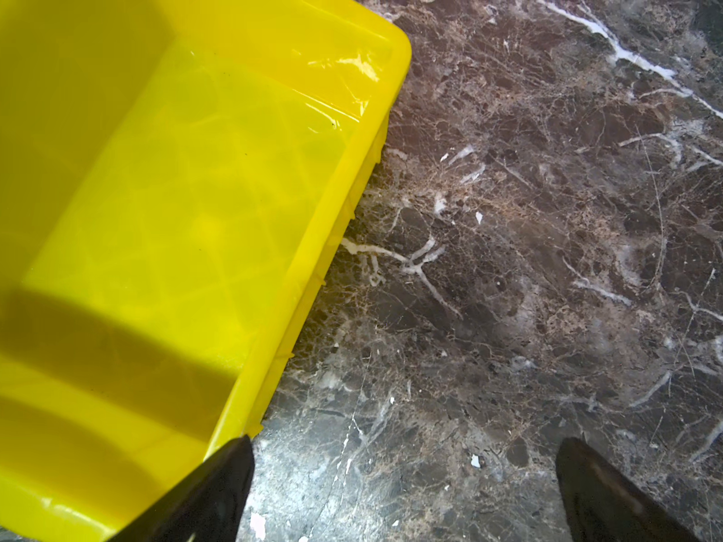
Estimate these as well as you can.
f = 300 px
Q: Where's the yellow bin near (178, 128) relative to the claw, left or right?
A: Left.
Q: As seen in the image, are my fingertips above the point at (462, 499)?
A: Yes.
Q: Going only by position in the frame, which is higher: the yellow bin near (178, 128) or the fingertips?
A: The yellow bin near (178, 128).
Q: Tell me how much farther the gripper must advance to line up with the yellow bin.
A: Approx. 15.1 cm.
